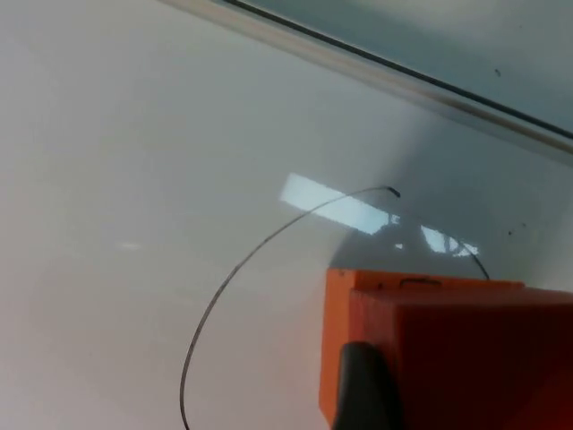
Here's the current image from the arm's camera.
Question: Would the red cube located at column 474, row 359 be more than 20 cm from the camera in this shot? Return a boolean.
Answer: false

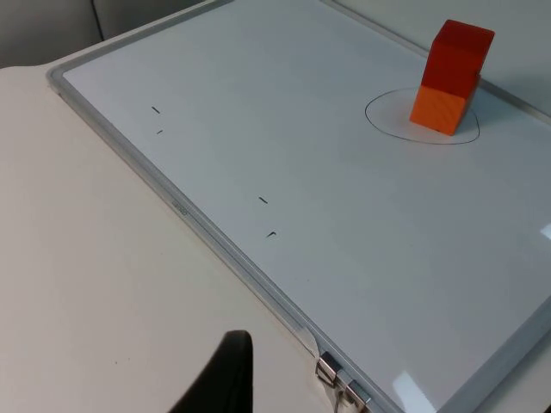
Question: Would the spot at pixel column 188, row 233 be more than 32 cm from the camera in this shot? Return a boolean.
Answer: true

